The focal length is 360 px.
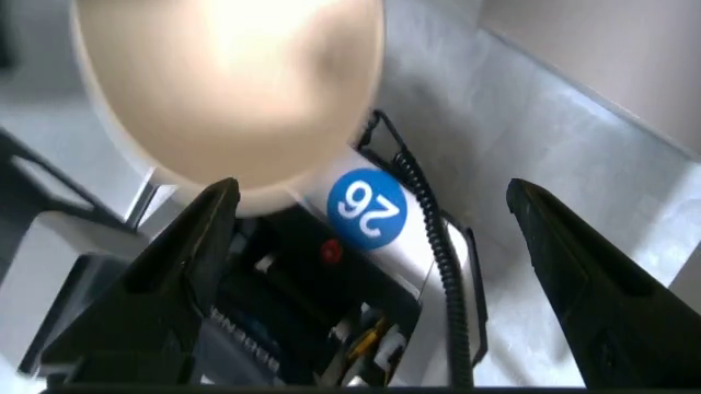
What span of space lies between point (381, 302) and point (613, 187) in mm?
421

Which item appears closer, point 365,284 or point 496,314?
point 365,284

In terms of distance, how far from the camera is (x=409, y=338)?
0.448m

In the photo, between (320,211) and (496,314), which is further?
(496,314)

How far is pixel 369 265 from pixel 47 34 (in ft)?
1.805

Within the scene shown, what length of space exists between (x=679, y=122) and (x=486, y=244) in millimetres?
309

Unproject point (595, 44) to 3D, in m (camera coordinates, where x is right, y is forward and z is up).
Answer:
(0.310, 0.452, 0.190)

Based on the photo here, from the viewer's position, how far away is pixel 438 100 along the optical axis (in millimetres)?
628

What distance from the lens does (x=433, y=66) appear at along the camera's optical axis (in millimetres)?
621

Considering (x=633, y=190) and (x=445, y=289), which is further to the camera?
(x=633, y=190)

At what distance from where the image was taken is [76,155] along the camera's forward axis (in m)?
0.650

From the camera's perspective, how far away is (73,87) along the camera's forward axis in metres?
0.572

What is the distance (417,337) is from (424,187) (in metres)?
0.186

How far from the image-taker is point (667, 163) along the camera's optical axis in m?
0.544

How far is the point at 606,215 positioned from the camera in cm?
57.7

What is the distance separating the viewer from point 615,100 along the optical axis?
1.492 feet

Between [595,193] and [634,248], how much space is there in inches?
4.25

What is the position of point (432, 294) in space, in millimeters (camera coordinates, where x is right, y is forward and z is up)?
(100, 432, -120)

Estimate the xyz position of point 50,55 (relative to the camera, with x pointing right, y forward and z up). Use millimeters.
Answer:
(-432, 522, 202)

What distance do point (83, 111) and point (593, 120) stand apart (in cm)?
83.6

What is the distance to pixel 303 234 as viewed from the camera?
0.483 metres
